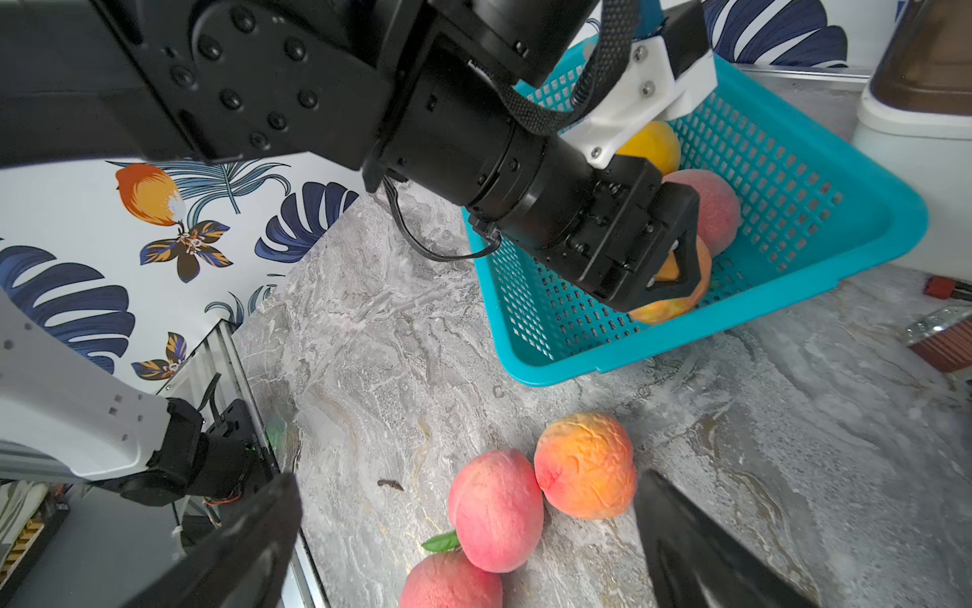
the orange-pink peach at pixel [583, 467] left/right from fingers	7.6cm to the right
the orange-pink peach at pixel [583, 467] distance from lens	23.3cm
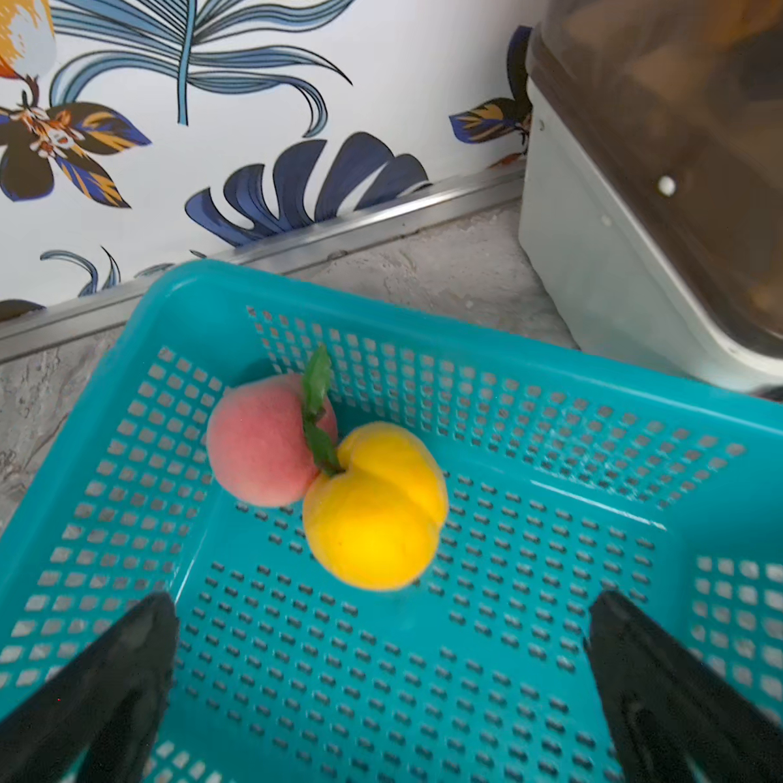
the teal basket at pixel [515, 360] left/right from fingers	5.9cm to the right
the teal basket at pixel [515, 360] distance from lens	19.9cm
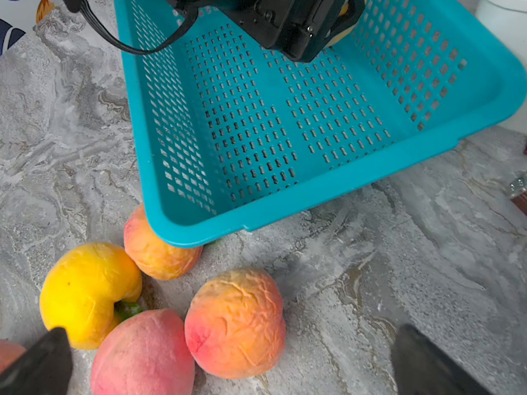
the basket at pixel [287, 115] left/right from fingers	5.4cm to the right
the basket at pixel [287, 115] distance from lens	35.5cm
